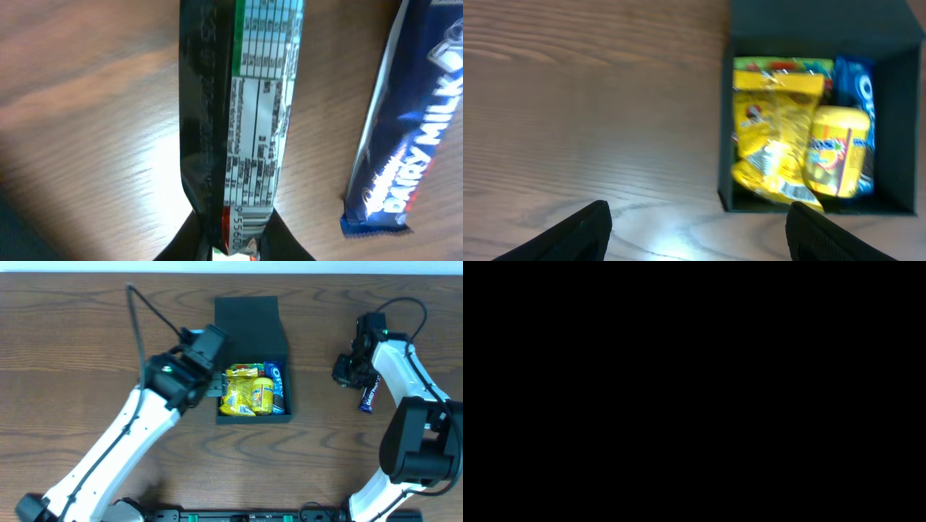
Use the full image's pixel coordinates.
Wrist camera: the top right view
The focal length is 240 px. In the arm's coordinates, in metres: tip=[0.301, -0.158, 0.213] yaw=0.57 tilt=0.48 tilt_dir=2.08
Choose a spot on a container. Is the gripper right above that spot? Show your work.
Container: at (896, 109)
Spot straight below the gripper: (689, 158)
Offset right in the picture ~ 0.232 m
Offset up in the picture ~ 0.062 m
Picture right, in the arm's axes = (cos(yaw), sin(yaw)) = (cos(0.57), sin(0.57)) = (0.842, 0.540)
Picture up, in the arm's axes = (-sin(yaw), cos(yaw)) = (-0.540, 0.842)
Move = offset right * picture right + offset up * picture up = 0.232 * (0.842, 0.540) + 0.062 * (-0.540, 0.842) = (0.162, 0.177) m
Goal = tip + move = (0.301, -0.158) + (0.162, 0.177) = (0.463, 0.019) m
Length of the move = sqrt(0.162**2 + 0.177**2) = 0.240 m
Lined up (within 0.02 m)? 0.240 >= 0.02, so no
